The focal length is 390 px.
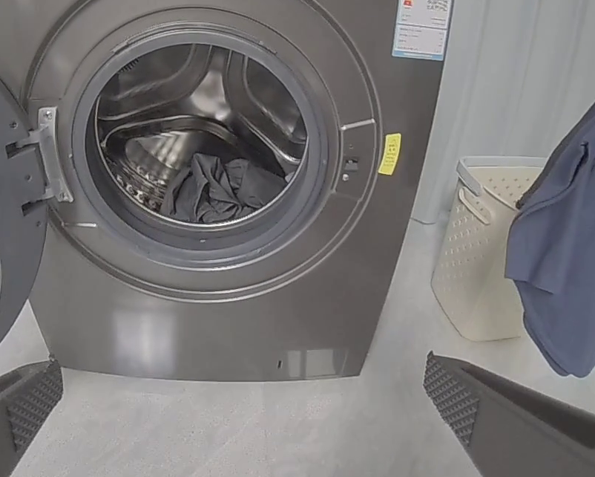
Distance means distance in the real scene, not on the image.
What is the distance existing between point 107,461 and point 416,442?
0.522 meters

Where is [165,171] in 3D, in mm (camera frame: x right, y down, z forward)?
(-263, -130, 729)

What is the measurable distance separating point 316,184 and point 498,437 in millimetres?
424

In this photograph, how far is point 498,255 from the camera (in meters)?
0.721

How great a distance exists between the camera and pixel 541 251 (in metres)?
0.394

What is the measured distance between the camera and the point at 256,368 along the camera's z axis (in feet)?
2.245

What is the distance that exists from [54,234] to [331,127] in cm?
40.2

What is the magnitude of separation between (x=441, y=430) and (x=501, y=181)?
559mm

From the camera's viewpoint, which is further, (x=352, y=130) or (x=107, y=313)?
(x=107, y=313)

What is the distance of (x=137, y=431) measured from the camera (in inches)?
23.87

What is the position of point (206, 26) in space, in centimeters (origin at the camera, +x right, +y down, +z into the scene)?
(-9.2, -22.2, 35.8)

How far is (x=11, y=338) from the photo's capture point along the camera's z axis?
67.7cm

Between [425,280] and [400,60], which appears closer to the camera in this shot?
[400,60]

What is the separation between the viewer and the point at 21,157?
0.354 metres

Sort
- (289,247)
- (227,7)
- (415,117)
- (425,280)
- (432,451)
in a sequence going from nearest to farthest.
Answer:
(227,7) < (415,117) < (289,247) < (432,451) < (425,280)

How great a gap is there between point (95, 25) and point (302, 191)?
1.043 feet

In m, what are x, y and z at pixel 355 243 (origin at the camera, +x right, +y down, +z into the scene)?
(0.081, 0.008, 0.546)

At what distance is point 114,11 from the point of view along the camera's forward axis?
332 millimetres

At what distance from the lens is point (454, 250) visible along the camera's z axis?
0.866m

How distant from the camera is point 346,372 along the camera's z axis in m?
0.730

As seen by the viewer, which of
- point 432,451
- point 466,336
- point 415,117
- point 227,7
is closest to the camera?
point 227,7

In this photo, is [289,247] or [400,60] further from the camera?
[289,247]

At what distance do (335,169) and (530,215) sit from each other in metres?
0.232
